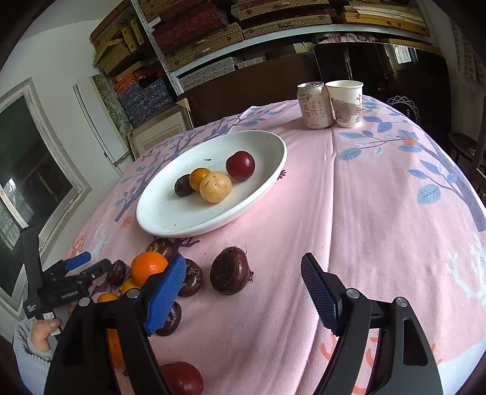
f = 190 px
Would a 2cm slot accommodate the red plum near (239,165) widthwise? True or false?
false
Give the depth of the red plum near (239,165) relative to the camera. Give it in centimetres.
The depth is 25.0cm.
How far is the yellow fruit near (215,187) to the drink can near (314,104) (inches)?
They're about 9.4in apart.
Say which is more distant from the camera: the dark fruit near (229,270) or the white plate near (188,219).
I'd go with the white plate.
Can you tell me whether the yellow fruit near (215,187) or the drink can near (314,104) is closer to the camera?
The yellow fruit, it seems.
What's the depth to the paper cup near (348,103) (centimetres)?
Roughly 25.3cm from the viewpoint.
